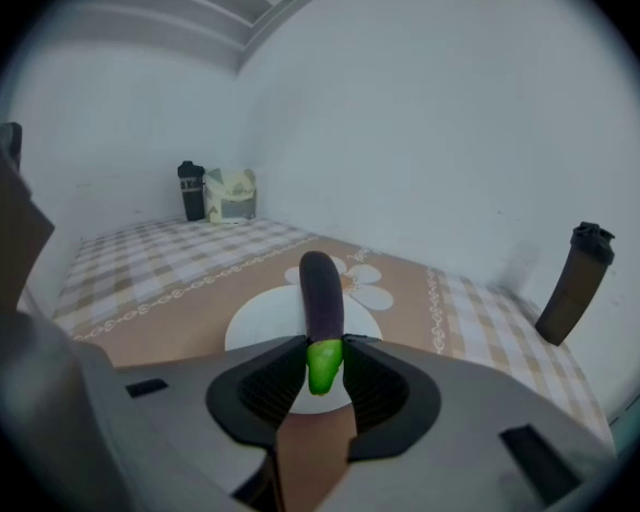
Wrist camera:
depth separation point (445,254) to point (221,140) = 18 centimeters.
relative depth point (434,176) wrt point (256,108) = -22 centimeters.
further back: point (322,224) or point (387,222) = Point (322,224).
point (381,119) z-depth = 42 centimeters.
